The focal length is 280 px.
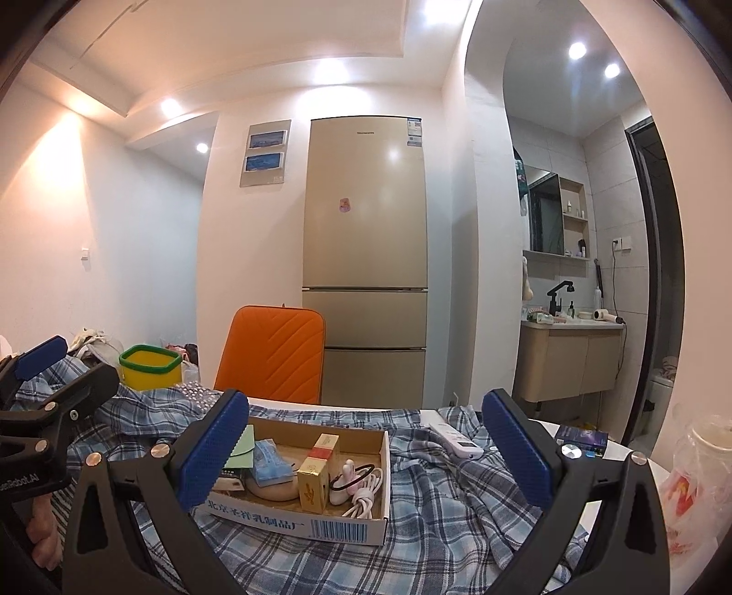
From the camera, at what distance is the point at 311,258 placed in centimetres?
114.1

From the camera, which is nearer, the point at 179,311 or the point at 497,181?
the point at 497,181

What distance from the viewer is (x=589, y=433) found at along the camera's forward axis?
1.028 feet

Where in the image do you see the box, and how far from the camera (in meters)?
(319, 530), 0.187 meters

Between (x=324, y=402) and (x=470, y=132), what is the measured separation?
4.875 ft

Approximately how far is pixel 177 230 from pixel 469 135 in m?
3.220

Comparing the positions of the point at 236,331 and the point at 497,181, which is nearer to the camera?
the point at 236,331

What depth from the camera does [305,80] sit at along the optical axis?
1.489m

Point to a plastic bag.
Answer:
(696, 495)

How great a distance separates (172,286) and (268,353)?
9.549 ft

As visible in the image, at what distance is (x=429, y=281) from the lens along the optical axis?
1.650 metres

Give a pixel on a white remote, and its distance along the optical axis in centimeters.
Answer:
[454, 439], 34.8 centimeters

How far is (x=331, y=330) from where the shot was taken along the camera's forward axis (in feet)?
3.799

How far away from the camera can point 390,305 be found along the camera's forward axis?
114.4 centimetres

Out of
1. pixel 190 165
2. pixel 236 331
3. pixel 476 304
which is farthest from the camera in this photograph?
pixel 190 165

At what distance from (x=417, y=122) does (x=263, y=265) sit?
1.216 meters

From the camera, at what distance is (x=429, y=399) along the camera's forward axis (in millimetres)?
1699

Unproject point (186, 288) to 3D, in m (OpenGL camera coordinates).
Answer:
(-2.253, 0.253, -3.024)

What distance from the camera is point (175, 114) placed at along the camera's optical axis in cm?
160.1

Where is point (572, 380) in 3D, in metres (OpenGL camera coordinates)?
(1.134, -0.395, -1.202)
